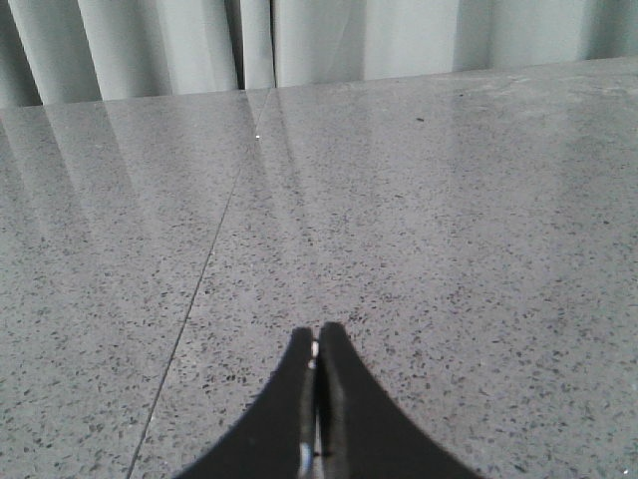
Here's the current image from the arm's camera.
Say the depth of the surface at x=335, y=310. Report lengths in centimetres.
It's roughly 24.2 cm from the lens.
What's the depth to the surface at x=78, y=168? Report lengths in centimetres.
45.2 cm or so.
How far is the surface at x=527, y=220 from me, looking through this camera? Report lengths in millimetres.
Roughly 303 mm from the viewpoint.
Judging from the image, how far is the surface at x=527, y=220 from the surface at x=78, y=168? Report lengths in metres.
Around 0.381 m, point to point.
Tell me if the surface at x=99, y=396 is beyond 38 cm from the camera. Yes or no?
No.
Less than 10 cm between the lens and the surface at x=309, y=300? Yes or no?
No.
